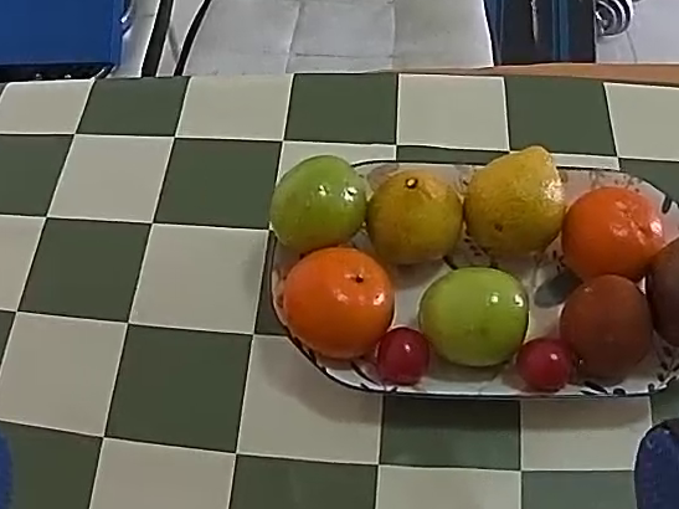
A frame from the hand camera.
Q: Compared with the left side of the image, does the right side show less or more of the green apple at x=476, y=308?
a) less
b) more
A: b
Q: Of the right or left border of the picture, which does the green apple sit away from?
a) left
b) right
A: a
